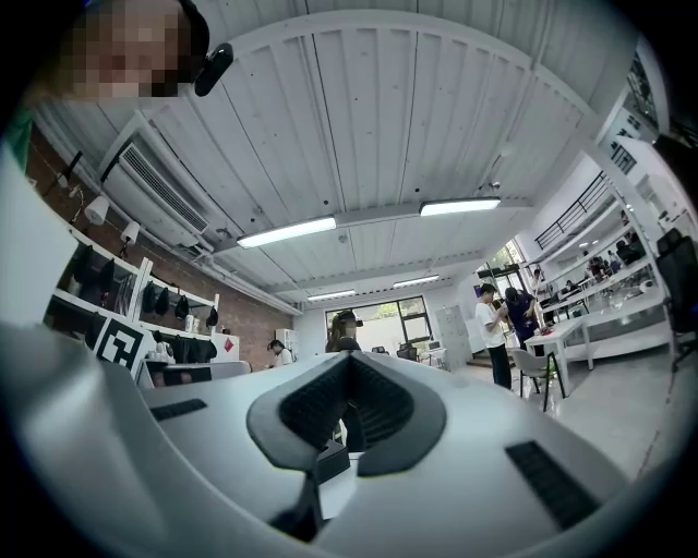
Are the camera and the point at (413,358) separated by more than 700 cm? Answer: no
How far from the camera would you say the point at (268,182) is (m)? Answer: 1.576 m
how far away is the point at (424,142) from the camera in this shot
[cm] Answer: 133.6 cm
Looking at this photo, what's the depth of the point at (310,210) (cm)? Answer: 207.3 cm
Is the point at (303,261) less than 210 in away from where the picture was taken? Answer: yes
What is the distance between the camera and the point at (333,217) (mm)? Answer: 1708 mm
